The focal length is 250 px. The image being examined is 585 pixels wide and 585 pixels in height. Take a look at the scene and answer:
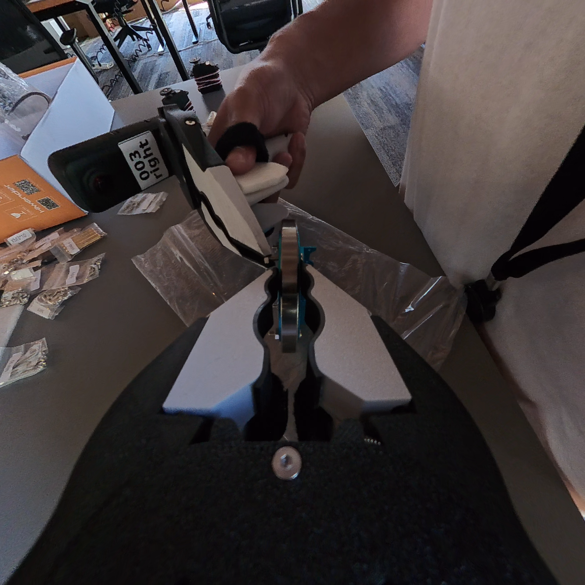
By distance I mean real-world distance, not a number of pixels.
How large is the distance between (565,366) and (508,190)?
4.07 inches

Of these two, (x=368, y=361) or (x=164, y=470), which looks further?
(x=368, y=361)

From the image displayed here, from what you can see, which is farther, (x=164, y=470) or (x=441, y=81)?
(x=441, y=81)

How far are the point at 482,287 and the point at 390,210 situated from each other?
4.81 inches

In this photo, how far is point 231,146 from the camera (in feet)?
0.563

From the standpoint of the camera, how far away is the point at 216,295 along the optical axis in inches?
9.58

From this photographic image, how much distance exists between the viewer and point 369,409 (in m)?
0.064

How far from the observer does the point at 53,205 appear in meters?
0.314

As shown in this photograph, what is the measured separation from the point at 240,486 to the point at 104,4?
15.639 feet

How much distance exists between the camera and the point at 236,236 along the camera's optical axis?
0.151 metres

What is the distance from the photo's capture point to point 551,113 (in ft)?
0.366

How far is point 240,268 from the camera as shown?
25.5 centimetres

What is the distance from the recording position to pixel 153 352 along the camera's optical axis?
22.3 centimetres

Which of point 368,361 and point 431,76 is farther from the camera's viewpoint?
point 431,76

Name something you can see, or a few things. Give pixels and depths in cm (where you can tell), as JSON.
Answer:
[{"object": "grey table", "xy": [95, 332], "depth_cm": 24.4}, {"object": "clear plastic bag", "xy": [196, 269]}]

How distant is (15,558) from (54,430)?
0.076 metres

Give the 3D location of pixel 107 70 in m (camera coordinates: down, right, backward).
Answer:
(-2.719, -2.274, -3.011)

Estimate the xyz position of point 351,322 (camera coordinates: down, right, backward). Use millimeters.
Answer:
(11, 22, -93)
